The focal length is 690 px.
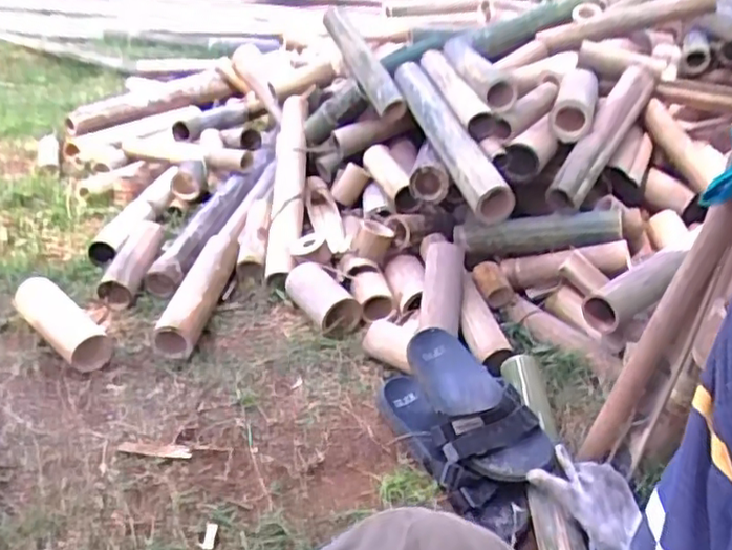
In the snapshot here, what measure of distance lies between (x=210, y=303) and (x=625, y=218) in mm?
743

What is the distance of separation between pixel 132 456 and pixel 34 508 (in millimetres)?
125

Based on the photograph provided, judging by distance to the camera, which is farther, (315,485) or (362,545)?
(315,485)

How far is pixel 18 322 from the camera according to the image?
1.159 metres

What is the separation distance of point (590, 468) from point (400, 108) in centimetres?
87.6

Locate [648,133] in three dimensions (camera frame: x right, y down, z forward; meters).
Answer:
(0.560, -0.280, 1.360)

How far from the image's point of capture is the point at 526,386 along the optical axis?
37.58 inches

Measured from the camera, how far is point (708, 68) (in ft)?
5.473

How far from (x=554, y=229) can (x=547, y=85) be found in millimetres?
355

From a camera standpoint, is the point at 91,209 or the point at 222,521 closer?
the point at 222,521

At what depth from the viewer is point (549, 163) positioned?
1.240 metres

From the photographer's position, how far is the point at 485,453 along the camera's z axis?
89.2cm

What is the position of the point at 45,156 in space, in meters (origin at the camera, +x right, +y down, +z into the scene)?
(-0.916, -0.337, 1.961)

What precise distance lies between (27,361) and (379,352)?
1.808ft

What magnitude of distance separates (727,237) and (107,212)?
1.312 metres

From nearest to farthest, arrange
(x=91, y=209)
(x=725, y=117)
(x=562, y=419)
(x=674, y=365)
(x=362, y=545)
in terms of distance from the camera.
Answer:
(x=362, y=545), (x=674, y=365), (x=562, y=419), (x=725, y=117), (x=91, y=209)

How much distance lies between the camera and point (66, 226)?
1.531 meters

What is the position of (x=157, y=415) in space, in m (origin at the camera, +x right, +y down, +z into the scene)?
(-0.292, 0.196, 0.962)

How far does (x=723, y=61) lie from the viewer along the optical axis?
1.679 metres

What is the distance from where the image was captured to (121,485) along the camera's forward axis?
856mm

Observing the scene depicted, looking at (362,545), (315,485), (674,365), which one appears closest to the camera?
(362,545)

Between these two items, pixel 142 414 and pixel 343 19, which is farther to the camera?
pixel 343 19

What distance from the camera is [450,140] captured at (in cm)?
119.7
